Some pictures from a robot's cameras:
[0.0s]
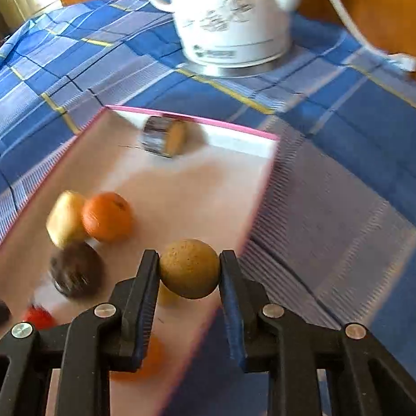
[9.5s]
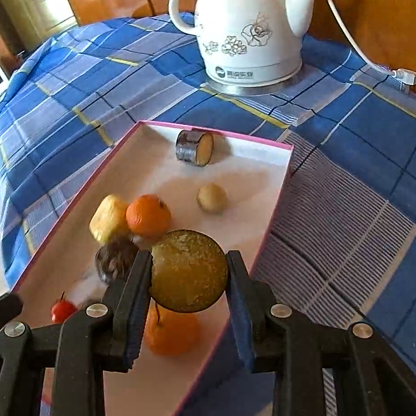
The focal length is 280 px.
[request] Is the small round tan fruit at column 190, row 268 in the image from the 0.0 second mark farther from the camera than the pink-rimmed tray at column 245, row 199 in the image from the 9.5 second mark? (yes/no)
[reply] no
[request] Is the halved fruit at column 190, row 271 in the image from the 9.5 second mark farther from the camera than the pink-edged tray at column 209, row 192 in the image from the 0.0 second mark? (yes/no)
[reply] no
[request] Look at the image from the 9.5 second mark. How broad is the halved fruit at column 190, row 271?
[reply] about 1.2 inches
